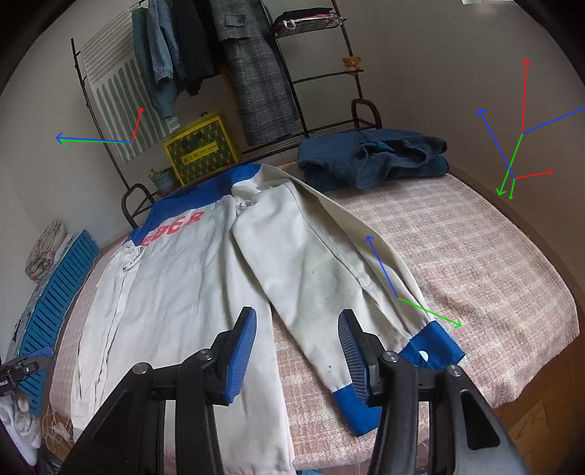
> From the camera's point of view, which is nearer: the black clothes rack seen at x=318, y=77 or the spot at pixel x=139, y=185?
black clothes rack seen at x=318, y=77
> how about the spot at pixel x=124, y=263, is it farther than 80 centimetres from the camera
No
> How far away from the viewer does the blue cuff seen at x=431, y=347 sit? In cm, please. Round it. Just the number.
17
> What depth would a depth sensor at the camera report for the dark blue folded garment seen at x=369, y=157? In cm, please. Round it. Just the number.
38
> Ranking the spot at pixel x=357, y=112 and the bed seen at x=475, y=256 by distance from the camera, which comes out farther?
spot at pixel x=357, y=112
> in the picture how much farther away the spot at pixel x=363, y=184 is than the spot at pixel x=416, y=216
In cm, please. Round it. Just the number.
5
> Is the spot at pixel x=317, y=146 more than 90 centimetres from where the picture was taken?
No
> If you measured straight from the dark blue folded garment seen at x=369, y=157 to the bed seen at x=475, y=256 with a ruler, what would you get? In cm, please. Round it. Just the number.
26
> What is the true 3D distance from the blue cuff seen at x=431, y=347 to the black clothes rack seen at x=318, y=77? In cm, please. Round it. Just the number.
120
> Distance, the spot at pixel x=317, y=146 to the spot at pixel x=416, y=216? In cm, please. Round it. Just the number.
26
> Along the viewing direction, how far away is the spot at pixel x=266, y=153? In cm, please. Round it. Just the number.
106
